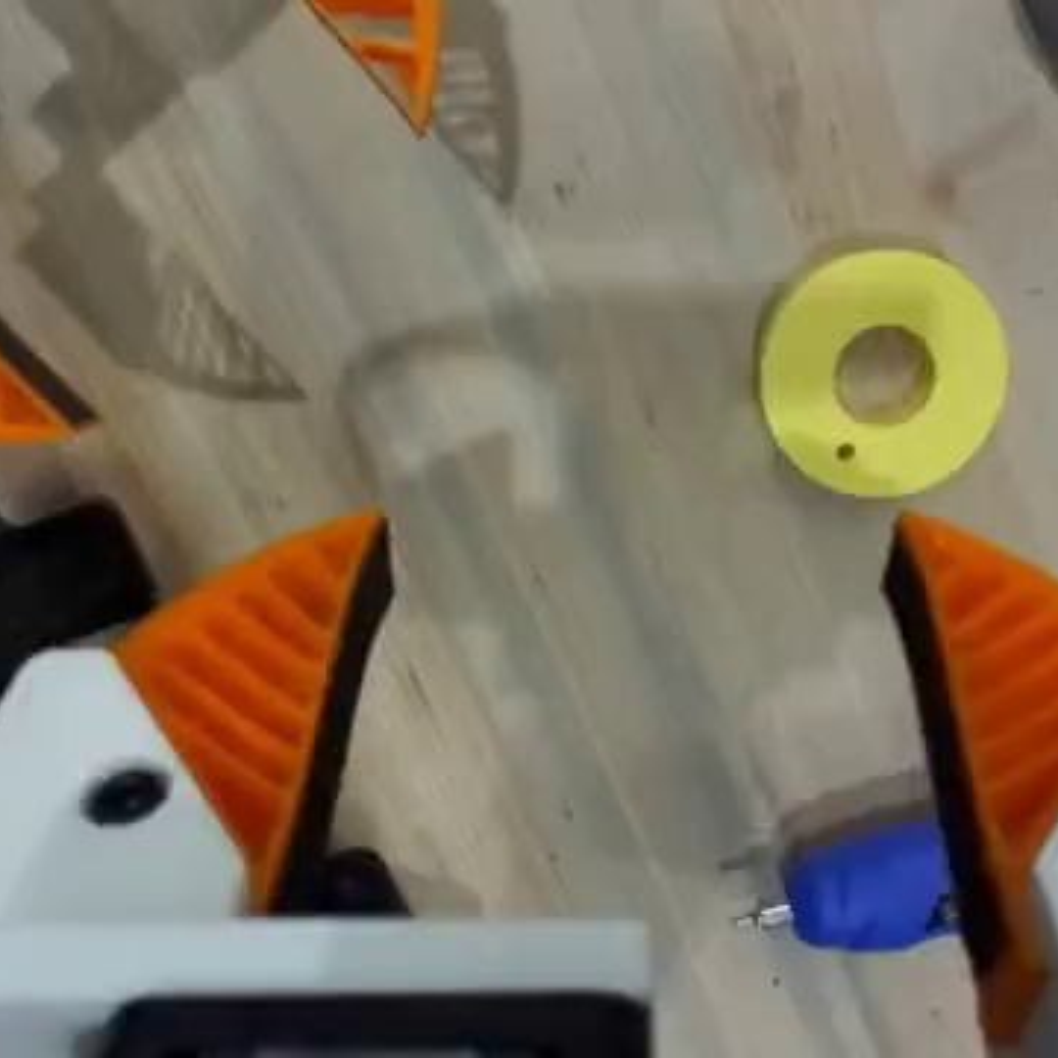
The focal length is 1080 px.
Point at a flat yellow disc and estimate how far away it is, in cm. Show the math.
Pixel: (883, 371)
Edges: (759, 373), (1006, 373)
Size in the image = 1006 - 759 = 247 px
Physical size ≈ 8.9 cm
Distance = focal length · physical size / size in the image = 1080 · 8.9 / 247 = 38.9 cm
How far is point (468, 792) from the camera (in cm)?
43.2
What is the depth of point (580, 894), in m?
0.443
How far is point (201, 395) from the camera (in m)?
0.393
